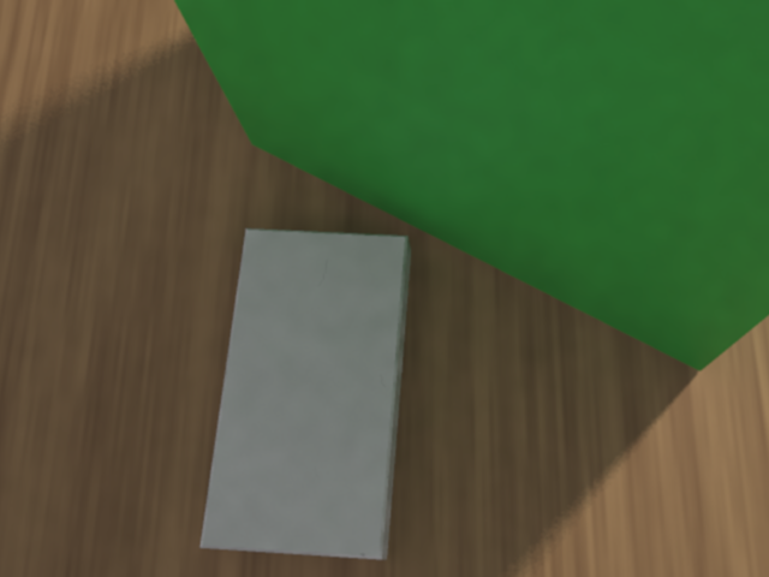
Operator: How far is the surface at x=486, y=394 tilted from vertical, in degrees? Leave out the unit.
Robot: 90
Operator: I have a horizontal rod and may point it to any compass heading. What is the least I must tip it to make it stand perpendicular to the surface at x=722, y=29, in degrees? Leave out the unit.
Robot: 0
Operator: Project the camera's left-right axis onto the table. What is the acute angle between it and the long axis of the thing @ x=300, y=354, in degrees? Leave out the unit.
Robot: 85
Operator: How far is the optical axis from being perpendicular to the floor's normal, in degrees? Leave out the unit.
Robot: 71
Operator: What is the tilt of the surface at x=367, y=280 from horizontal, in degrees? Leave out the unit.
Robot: 0
